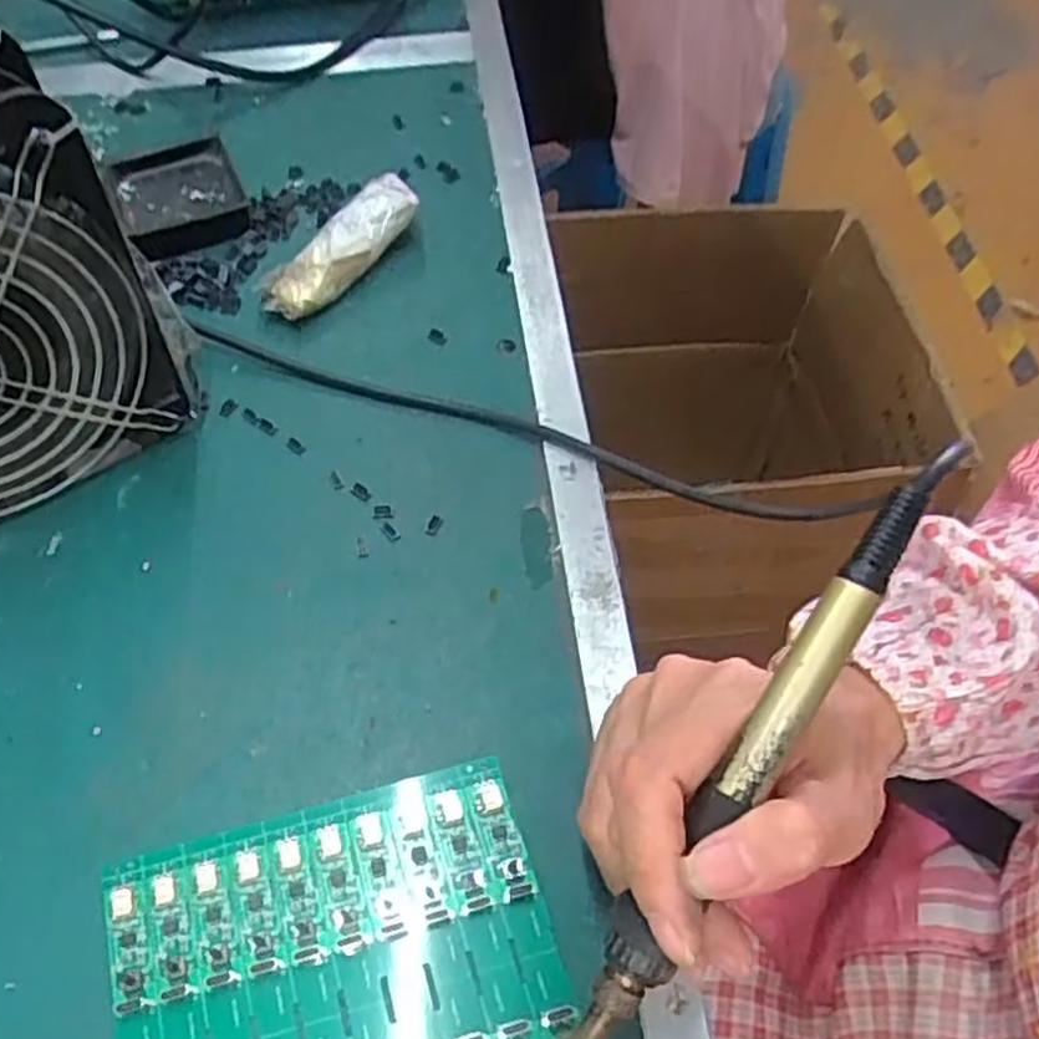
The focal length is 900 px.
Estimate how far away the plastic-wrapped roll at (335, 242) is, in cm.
42.7
